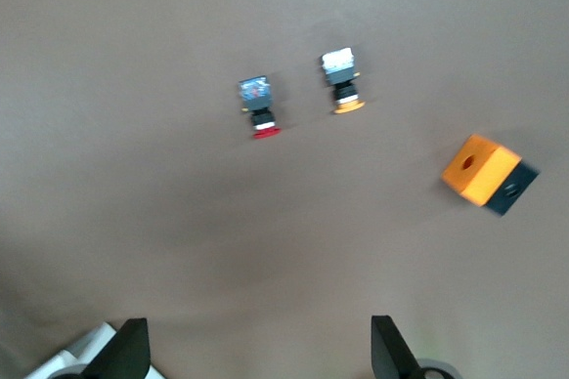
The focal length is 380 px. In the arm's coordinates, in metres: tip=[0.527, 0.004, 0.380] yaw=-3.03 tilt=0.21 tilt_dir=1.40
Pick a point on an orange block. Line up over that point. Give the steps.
Orange block: at (483, 162)
Going straight down, the gripper lands at: (290, 141)
Error right in the image ≈ 0.238 m
Error up in the image ≈ -0.012 m
Image right, in the arm's axes = (cos(yaw), sin(yaw)) = (cos(-3.03), sin(-3.03)) = (-0.994, -0.111)
Image up, in the arm's axes = (-sin(yaw), cos(yaw)) = (0.111, -0.994)
Move = error right × image right + error up × image up = 0.238 × (-0.994, -0.111) + (-0.012) × (0.111, -0.994) = (-0.238, -0.014) m
Goal = tip + move = (0.527, 0.004) + (-0.238, -0.014) = (0.289, -0.010) m
Distance to move = √((-0.238)² + (-0.014)²) = 0.238 m
Lined up before moving (within 0.02 m)? 0.238 ≥ 0.02, so no
